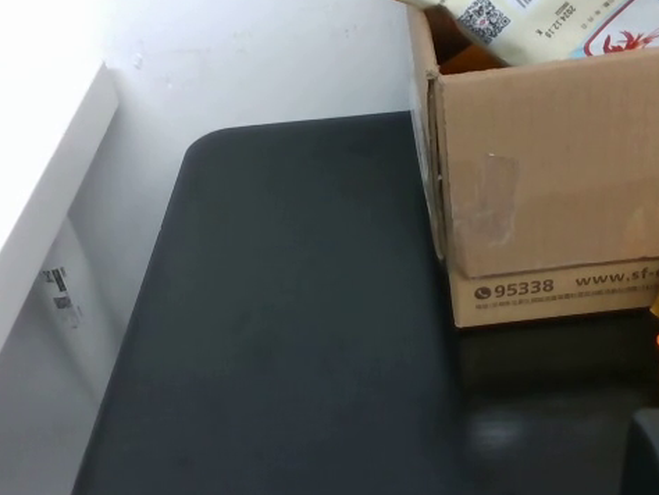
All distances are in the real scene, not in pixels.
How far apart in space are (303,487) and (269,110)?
0.365 meters

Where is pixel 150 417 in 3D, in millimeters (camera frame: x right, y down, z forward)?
(-89, 85, 423)

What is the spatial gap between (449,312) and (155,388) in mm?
161

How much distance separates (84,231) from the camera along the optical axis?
762 millimetres

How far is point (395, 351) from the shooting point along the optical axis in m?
0.433

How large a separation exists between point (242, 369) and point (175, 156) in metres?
0.308

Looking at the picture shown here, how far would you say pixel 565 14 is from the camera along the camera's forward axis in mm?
365

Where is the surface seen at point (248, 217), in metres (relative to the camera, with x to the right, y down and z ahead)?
(-0.054, -0.020, 0.556)

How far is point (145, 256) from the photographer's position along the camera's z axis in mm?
774

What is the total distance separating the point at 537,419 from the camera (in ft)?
1.263

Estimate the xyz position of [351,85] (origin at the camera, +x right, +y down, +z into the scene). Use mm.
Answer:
(17, -125, 646)

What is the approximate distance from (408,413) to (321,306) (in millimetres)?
95

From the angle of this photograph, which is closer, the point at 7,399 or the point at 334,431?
the point at 334,431

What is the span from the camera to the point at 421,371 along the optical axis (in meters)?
0.419

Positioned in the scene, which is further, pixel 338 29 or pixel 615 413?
pixel 338 29

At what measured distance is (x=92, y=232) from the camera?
2.502 ft

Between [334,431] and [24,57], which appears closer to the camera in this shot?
[334,431]

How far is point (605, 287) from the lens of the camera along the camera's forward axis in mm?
424

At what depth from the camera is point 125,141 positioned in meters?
0.699

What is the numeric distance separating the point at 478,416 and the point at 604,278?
0.098 meters

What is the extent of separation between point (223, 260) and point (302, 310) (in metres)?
0.076
